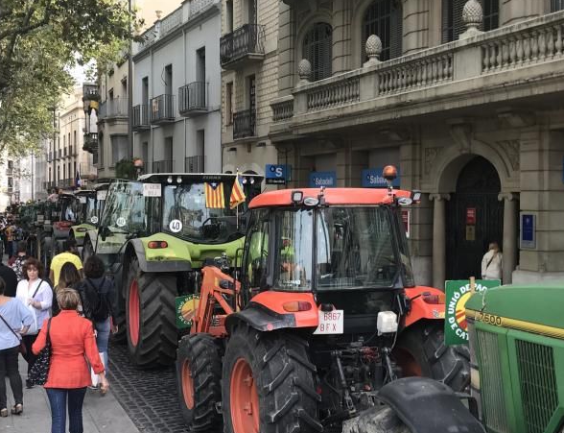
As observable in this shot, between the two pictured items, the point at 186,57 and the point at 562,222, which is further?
the point at 186,57

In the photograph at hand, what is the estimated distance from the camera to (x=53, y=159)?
75656mm

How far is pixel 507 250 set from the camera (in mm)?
14163

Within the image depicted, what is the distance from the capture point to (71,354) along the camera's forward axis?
22.1 ft

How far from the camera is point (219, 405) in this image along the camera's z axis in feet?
23.4

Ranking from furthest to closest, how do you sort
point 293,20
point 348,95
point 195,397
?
point 293,20 → point 348,95 → point 195,397

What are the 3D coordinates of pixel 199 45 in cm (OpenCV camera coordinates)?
(-331, -684, 3156)

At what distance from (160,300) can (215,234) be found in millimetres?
1483

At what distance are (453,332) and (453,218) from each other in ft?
36.8

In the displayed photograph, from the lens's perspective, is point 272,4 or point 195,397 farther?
point 272,4

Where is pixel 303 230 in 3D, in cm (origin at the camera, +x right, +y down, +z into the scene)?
(18, 12, 627)

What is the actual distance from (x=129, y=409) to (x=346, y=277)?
3642 millimetres

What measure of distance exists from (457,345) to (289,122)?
1592cm

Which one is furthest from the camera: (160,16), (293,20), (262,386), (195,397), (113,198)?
(160,16)

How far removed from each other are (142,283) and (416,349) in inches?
190

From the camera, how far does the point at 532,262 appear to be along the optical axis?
1344cm

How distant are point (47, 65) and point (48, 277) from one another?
12074 millimetres

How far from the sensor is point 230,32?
27.1 meters

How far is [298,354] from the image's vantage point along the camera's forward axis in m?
5.90

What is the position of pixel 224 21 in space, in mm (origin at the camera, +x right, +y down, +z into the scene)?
(-2029, -6984, 28202)

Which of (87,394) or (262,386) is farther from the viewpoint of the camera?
(87,394)

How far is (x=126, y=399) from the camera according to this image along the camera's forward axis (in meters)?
9.11

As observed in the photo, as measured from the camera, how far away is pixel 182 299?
10090 mm
